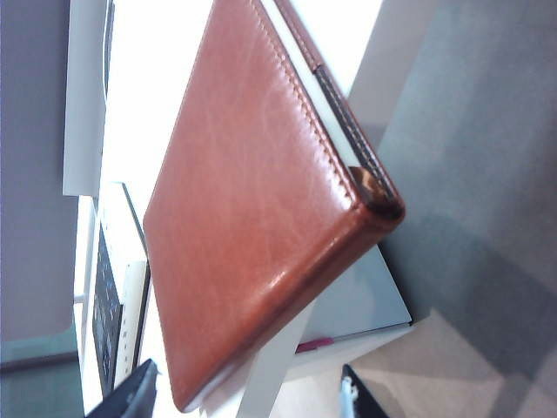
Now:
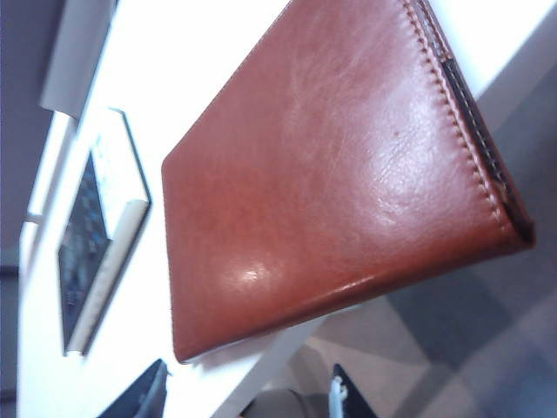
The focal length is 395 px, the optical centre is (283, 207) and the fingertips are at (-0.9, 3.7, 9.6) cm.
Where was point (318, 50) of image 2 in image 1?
[218, 87]
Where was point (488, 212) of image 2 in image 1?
[344, 197]
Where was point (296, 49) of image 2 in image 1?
[206, 90]
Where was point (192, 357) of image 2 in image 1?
[190, 403]
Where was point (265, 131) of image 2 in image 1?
[199, 171]
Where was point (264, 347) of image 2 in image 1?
[245, 382]
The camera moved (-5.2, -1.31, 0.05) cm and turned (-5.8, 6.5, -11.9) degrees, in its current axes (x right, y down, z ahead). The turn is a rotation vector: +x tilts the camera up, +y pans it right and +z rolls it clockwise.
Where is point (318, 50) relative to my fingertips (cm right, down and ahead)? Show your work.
In image 1: (218, 87)
Lens distortion: small
Corrected for the turn = (218, 87) rotated by (5.8, -6.5, 11.9) degrees = (200, 22)
Disparity in x = 200 − 318 = -118 px
Pixels from centre = 200 − 283 = -83 px
Depth = (focal length × move right − pixels from centre × move ahead) / disparity = (395 × (-5.2) − (-83) × 0.05) / (-118) = (-2054 − (-4.15)) / (-118) = -2049.85 / (-118) = 17.4 cm
Right of the camera = (x − centre x) × depth / focal length = (318 − 283) × 17.4 / 395 = 1.5 cm
Down from the camera = (y − centre y) × depth / focal length = (50 − 207) × 17.4 / 395 = -6.9 cm
From the fingertips = (right, down, depth) − fingertips = (1.5, -6.9, 17.4) − (-0.9, 3.7, 9.6) = (2.4, -10.6, 7.8) cm
Is that point where the fingertips would close? no
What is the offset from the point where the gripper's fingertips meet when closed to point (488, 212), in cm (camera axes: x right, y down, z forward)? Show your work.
In image 1: (344, 197)
Lens distortion: small
Corrected for the turn = (344, 197) rotated by (5.8, -6.5, 11.9) degrees = (304, 165)
Disparity in x = 304 − 488 = -184 px
Pixels from centre = 304 − 283 = 21 px
Depth = (focal length × move right − pixels from centre × move ahead) / disparity = (395 × (-5.2) − 21 × 0.05) / (-184) = (-2054 − 1.05) / (-184) = -2055.05 / (-184) = 11.2 cm
Right of the camera = (x − centre x) × depth / focal length = (488 − 283) × 11.2 / 395 = 5.8 cm
Down from the camera = (y − centre y) × depth / focal length = (212 − 207) × 11.2 / 395 = 0.1 cm
From the fingertips = (right, down, depth) − fingertips = (5.8, 0.1, 11.2) − (-0.9, 3.7, 9.6) = (6.7, -3.6, 1.6) cm
Is that point where the fingertips would close? no
